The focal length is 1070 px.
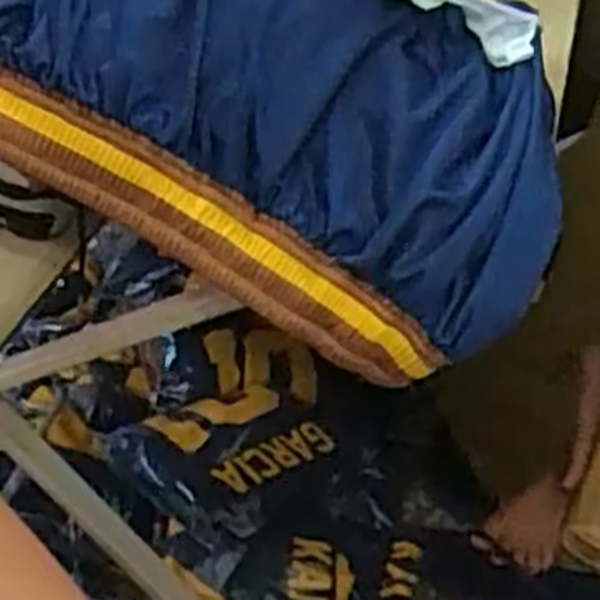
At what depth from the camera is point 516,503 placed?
1255 millimetres

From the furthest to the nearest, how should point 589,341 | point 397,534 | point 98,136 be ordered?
point 397,534, point 589,341, point 98,136

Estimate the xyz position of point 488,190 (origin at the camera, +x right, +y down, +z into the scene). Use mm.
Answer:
(107, -62, 614)

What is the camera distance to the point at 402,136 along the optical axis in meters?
0.609

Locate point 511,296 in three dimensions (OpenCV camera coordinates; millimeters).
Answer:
(119, -2, 615)

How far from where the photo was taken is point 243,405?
1.246 metres

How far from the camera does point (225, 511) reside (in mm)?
1121

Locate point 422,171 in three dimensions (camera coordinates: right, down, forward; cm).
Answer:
(6.7, -7.1, 58.9)

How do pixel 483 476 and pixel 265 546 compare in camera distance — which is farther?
pixel 483 476

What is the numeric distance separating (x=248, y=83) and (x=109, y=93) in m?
0.084

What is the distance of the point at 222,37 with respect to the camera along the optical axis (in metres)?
0.623

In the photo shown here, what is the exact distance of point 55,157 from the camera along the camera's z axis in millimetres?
589

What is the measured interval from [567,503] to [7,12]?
34.33 inches

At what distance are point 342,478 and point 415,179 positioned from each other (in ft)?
2.324

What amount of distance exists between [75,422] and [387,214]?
2.283 feet

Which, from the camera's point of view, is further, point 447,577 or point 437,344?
point 447,577

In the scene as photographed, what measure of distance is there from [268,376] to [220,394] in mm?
83

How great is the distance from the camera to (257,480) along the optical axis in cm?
113.8

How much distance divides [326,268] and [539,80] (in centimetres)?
21.0

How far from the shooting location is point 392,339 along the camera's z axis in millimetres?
614

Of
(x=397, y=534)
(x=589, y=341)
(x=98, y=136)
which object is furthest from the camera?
(x=397, y=534)

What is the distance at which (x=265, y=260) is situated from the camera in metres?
0.604
